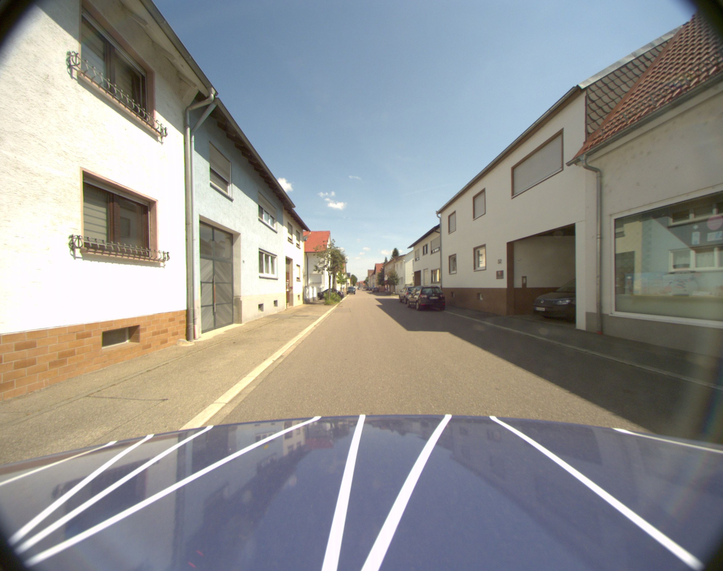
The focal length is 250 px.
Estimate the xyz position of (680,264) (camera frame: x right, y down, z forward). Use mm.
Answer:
(7430, -565, 5948)

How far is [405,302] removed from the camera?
74.8 ft

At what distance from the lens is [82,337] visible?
421cm

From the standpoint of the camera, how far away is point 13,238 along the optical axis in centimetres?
338

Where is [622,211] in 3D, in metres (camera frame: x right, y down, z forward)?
(6.72, -1.99, 6.57)

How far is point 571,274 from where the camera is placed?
11698 millimetres

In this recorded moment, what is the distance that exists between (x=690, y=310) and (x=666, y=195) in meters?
2.57

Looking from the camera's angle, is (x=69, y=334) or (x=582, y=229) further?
(x=582, y=229)

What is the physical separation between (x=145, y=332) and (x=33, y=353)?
1881mm

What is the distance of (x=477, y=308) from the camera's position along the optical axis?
569 inches

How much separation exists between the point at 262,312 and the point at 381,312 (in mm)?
6935

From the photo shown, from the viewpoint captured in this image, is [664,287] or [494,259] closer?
[664,287]

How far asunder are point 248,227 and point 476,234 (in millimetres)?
12000

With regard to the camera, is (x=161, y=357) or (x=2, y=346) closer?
(x=2, y=346)

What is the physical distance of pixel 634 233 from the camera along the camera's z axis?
6862mm

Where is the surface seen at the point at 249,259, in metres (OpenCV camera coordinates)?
(-4.86, -1.22, 10.91)

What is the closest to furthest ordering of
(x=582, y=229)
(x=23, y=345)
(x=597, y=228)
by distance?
(x=23, y=345) < (x=597, y=228) < (x=582, y=229)

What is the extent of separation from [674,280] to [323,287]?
30.9 metres

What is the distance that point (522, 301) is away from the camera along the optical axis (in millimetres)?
11682

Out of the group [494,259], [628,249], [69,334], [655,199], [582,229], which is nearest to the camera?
[69,334]

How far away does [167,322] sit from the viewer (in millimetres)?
6103

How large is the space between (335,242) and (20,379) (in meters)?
20.2

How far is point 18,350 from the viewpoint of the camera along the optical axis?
11.2ft
